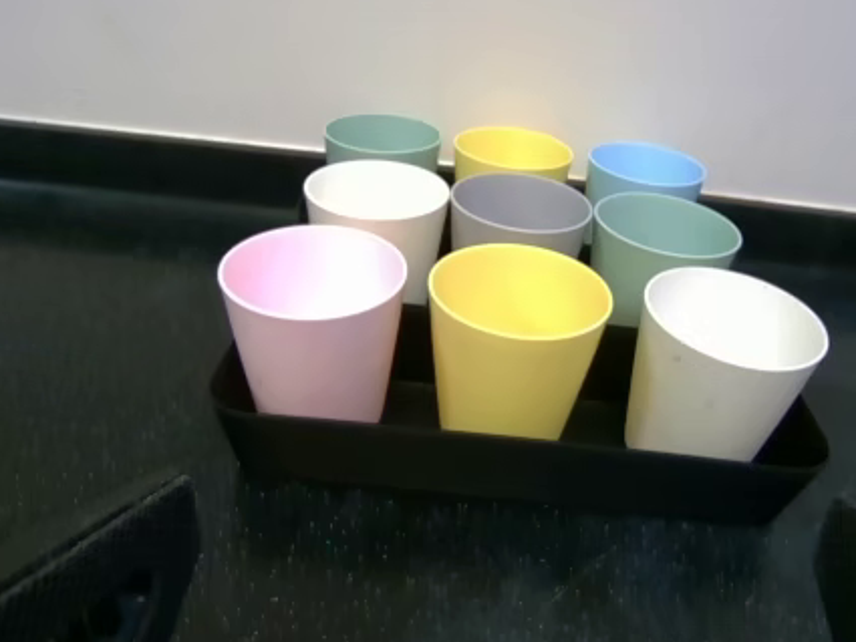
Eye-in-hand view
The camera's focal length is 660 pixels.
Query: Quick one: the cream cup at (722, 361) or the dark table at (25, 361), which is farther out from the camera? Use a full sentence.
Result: Checking the dark table against the cream cup at (722, 361), the farther from the camera turns out to be the dark table.
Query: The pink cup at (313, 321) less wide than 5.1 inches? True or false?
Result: True.
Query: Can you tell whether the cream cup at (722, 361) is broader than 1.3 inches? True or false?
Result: True.
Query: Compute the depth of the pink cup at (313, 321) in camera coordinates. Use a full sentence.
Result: From where the picture was taken, the pink cup at (313, 321) is about 9.4 inches away.
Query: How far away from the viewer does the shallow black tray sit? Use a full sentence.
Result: Seen from the camera, the shallow black tray lies at a depth of 10.6 inches.
